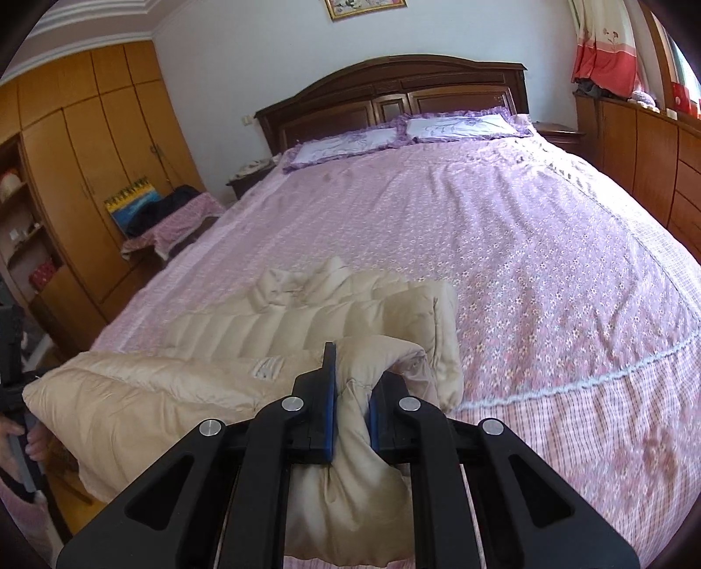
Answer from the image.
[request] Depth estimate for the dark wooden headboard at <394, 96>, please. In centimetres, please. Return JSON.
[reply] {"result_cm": 147.3}
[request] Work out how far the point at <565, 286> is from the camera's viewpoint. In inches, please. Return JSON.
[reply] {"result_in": 11.5}
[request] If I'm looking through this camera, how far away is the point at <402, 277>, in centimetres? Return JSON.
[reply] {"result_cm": 41.5}
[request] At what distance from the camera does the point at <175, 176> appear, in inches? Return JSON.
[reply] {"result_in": 75.9}
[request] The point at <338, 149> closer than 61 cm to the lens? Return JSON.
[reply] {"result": false}
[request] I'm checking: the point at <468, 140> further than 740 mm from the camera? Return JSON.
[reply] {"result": true}
